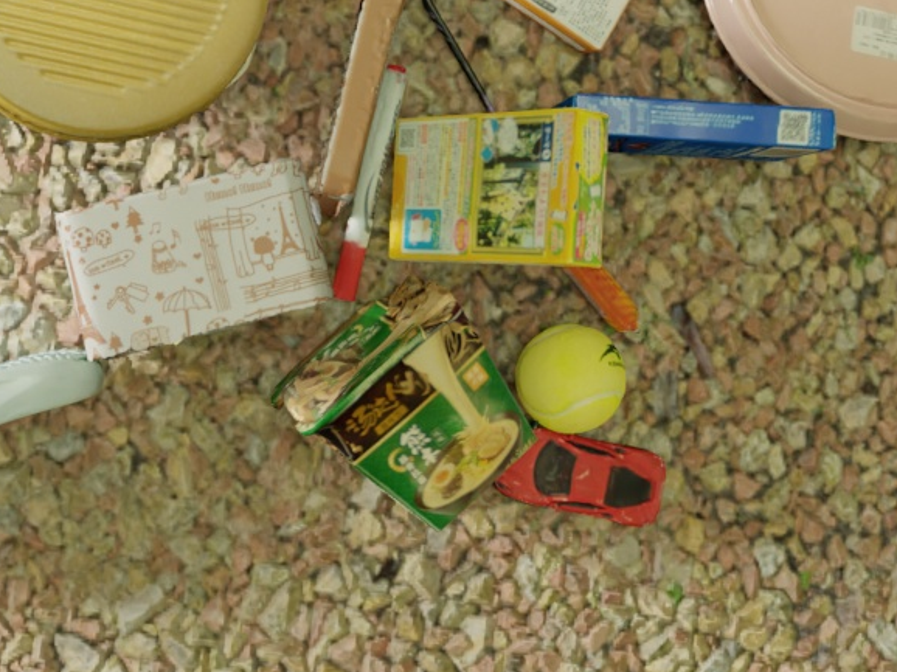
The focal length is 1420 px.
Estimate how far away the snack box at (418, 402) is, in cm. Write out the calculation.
Edges: (345, 323), (487, 485)
Physical span parallel to the image plane ≈ 12.5 cm
Span in the image = √((487 - 345)² + (485 - 323)²) = 215 px
Distance from the camera = focal length · physical span / span in the image = 1420 · 12.5 / 215 = 82.6 cm
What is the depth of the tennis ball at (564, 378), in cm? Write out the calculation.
Edges: (514, 380), (628, 380)
Physical span parallel to the image plane ≈ 6.8 cm
Span in the image = 628 - 514 = 114 px
Distance from the camera = focal length · physical span / span in the image = 1420 · 6.8 / 114 = 84.7 cm
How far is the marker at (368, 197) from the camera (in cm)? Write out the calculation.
Edges: (396, 64), (341, 300)
Physical span parallel to the image plane ≈ 14.6 cm
Span in the image = √((396 - 341)² + (300 - 64)²) = 242 px
Distance from the camera = focal length · physical span / span in the image = 1420 · 14.6 / 242 = 85.7 cm
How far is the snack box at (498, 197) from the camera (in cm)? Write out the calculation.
Edges: (391, 187), (605, 187)
Physical span parallel to the image plane ≈ 12.3 cm
Span in the image = 605 - 391 = 214 px
Distance from the camera = focal length · physical span / span in the image = 1420 · 12.3 / 214 = 81.6 cm
